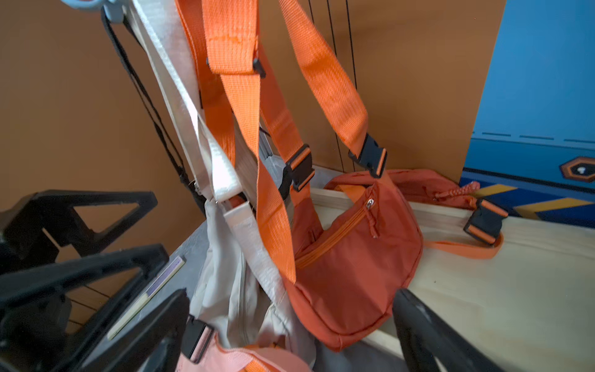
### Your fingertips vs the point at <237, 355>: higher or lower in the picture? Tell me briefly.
The fingertips are higher in the picture.

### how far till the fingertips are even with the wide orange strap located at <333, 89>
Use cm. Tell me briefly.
15.8 cm or so.

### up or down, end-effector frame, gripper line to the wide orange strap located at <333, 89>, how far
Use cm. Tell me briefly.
It's 7.2 cm up.

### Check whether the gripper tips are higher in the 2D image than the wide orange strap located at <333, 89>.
No.

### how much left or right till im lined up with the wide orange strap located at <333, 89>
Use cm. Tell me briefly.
Something like 4.0 cm right.

